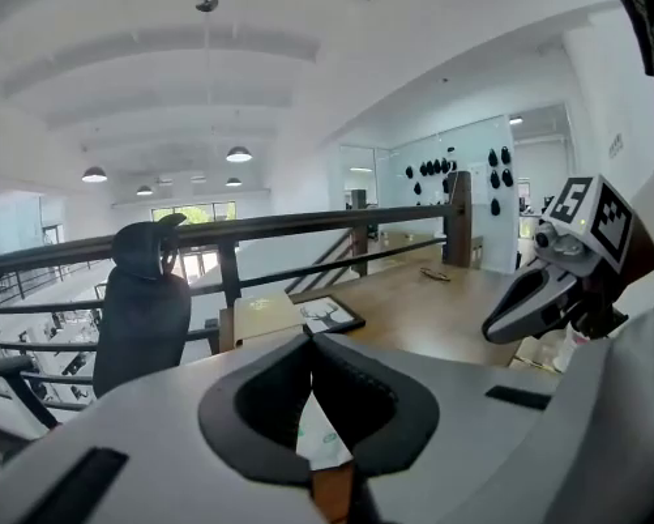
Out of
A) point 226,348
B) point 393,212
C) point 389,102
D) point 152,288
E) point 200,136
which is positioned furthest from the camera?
point 200,136

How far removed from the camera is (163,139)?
10.474 feet

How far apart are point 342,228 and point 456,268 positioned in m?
0.552

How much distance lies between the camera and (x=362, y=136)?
3.354 m

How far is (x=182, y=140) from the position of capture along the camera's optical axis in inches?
139.05

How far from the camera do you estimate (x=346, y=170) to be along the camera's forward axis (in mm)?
3743

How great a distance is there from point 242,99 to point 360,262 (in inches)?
166.21

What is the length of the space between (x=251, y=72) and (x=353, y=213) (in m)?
3.596

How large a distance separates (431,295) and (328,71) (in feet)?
10.639

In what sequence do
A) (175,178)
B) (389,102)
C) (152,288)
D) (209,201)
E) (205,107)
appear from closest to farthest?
(152,288), (389,102), (205,107), (175,178), (209,201)

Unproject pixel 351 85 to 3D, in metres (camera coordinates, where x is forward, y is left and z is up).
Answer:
(1.844, -0.354, 2.117)

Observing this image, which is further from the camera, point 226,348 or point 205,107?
point 205,107

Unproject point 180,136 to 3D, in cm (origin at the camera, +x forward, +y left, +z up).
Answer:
(337.2, 346.5, 294.5)

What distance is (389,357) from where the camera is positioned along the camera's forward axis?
81 millimetres

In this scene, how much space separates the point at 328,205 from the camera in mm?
3358

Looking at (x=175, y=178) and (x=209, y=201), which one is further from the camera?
(x=209, y=201)

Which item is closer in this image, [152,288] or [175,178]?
[152,288]

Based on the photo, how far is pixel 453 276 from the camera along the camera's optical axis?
2.444 feet

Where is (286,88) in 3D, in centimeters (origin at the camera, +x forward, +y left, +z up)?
(294.3, 73.2, 340.0)

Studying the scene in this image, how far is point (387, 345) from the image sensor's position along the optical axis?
413mm

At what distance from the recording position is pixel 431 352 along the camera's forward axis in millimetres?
374

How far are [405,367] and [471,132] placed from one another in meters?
3.853

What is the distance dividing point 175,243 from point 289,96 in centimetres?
437.3
